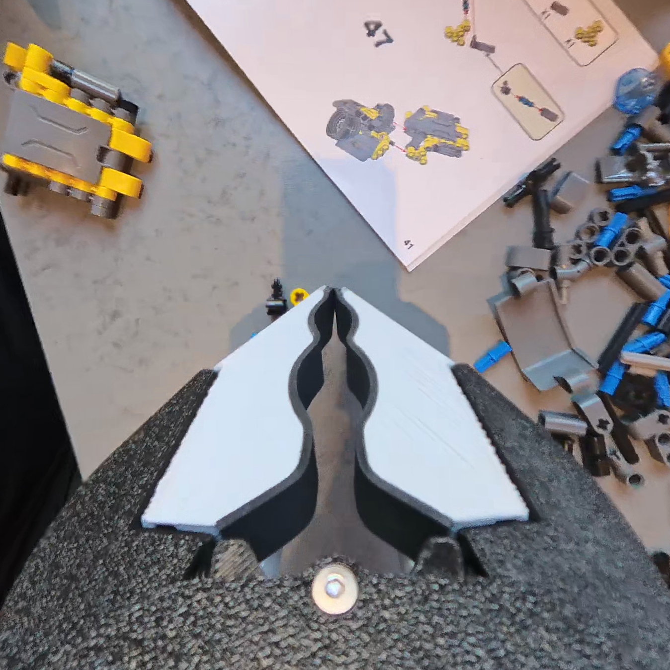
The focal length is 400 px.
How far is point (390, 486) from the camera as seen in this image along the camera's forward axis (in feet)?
0.23

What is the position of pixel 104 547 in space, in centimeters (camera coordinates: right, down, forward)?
(-3.4, 3.2, 6.0)

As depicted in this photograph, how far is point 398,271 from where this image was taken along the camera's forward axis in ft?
0.55

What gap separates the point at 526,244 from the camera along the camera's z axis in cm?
16.3

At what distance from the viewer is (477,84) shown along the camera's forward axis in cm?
16.0

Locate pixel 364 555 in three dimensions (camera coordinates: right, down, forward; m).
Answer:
(0.013, 0.096, 0.175)

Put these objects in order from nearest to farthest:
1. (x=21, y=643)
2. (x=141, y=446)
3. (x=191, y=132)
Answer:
(x=21, y=643) → (x=141, y=446) → (x=191, y=132)

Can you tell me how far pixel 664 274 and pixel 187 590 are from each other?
0.19 m

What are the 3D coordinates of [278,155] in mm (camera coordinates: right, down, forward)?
(-24, -76, 170)

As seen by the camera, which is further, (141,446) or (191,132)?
(191,132)

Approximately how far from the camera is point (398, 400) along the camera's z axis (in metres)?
0.09

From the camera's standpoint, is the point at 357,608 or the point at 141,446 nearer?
the point at 357,608

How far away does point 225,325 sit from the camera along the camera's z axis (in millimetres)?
175

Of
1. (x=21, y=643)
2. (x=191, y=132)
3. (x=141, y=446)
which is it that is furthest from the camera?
(x=191, y=132)

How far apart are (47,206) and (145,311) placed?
6.4 centimetres

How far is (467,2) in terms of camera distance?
0.16 meters

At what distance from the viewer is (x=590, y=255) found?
0.15m

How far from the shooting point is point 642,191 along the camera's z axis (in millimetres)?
153

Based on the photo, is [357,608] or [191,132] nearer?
[357,608]

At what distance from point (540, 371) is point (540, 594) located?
4.71 inches

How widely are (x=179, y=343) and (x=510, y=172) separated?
6.18 inches

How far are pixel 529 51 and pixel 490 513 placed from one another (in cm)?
17.7

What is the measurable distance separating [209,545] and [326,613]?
21 mm
